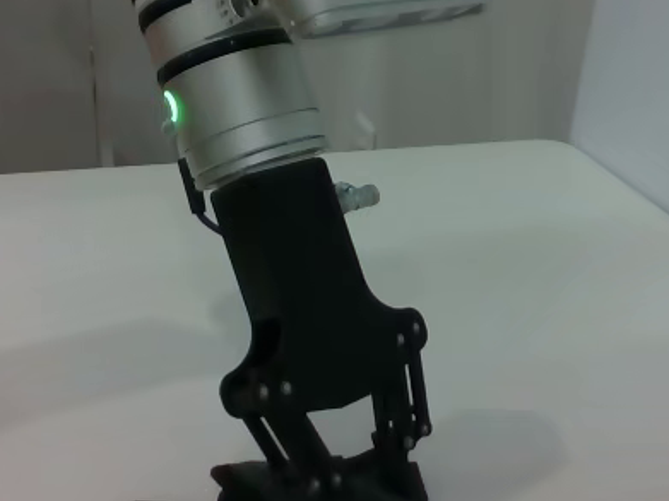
What is the distance between the camera and point column 24, row 375 in cm?
Answer: 51.5
I want to know how far point column 507, row 416 is from the camera. (in cm)
Answer: 51.1
what's the real distance point column 490, row 392 to point column 507, row 416
(in cm)
Answer: 2.0
Looking at this photo, what's the depth of point column 148, row 117 in cm?
Answer: 187.6
Point column 105, row 113 is how far from the camera in cm?
Answer: 183.9
Report the point-to-point distance between point column 148, row 117 and point column 105, row 113. (in cm)
Answer: 7.7
In this image, which is closer: point column 490, row 392 or point column 348, row 219?
Answer: point column 490, row 392
Camera distance of point column 351, row 351 in cm?
Answer: 36.7
